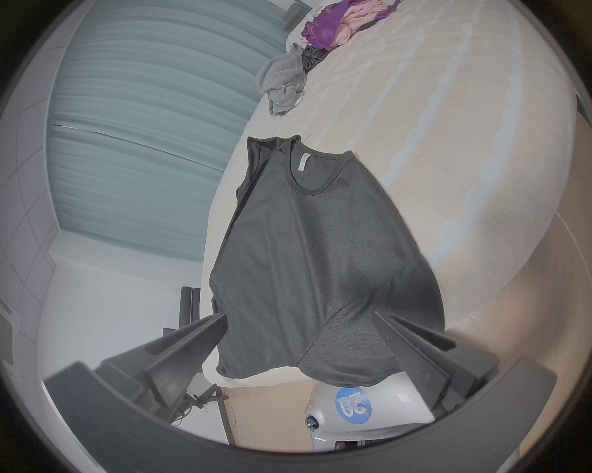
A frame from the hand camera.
- Point (315,307) or point (286,325), farther from camera?
= point (286,325)
- Find the distance between point (285,163) and the camera. Measure in mm.
= 301
- depth of point (386,121)
Measure in mm.
= 142
- What distance separates point (297,200) from the camera (mm)?
= 238
- How far into the scene is point (327,351), counting from the camera (mm)?
= 138
- Please report the distance between the lens and point (273,229). Measure in mm.
= 280
